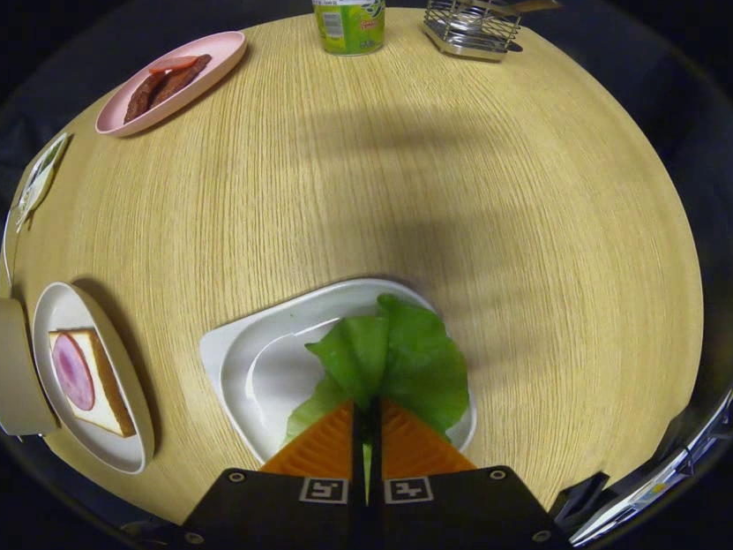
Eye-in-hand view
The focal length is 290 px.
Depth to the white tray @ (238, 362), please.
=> 0.161 metres
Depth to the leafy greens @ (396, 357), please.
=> 0.145 metres
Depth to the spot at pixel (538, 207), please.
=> 0.172 metres
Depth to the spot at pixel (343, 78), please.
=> 0.200 metres
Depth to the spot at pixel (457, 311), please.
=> 0.163 metres
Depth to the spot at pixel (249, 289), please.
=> 0.171 metres
